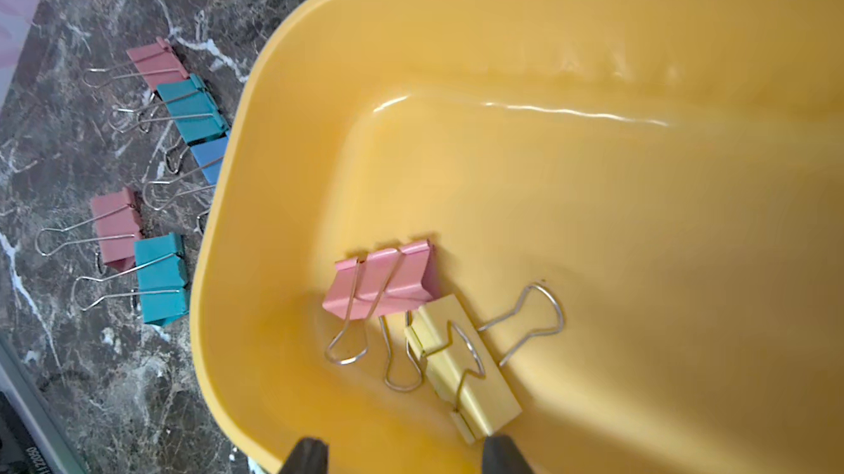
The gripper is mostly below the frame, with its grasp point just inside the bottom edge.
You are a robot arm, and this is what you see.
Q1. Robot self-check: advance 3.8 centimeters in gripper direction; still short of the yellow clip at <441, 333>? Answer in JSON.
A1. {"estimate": true}

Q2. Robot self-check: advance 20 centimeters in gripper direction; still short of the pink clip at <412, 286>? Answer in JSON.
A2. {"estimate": false}

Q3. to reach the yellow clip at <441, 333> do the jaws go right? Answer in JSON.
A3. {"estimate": true}

